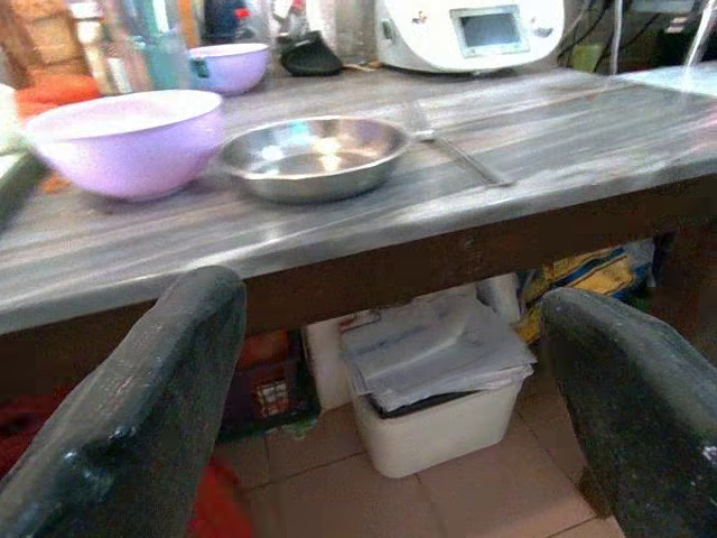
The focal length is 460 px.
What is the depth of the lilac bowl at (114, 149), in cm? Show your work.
True size ≈ 13.0 cm
Edge pixels: (44, 159), (222, 135)
Size in pixels = √((222 - 44)² + (159 - 135)²) = 180 px
Distance from the camera = focal length × true size / size in pixels = 460 × 13.0 / 180 = 33.2 cm
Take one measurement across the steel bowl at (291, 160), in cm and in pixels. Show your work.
True size ≈ 13.9 cm
Edge pixels: (224, 166), (403, 152)
Size in pixels = √((403 - 224)² + (166 - 152)²) = 180 px
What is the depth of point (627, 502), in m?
0.072
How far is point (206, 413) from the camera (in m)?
0.079
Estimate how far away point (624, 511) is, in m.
0.074
